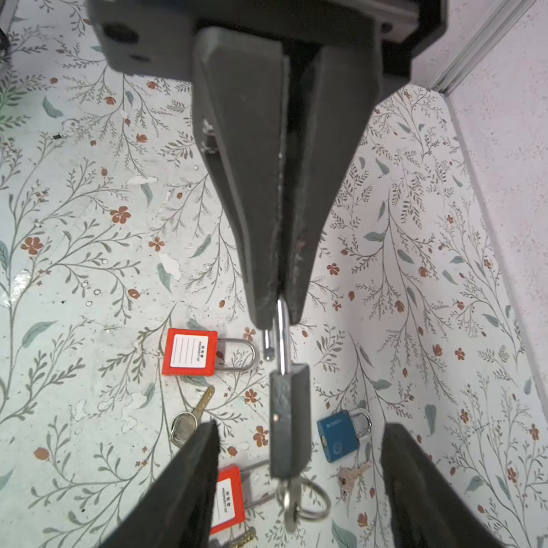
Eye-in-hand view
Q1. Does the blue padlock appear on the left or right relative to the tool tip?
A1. right

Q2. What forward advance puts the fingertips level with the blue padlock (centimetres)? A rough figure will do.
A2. 14

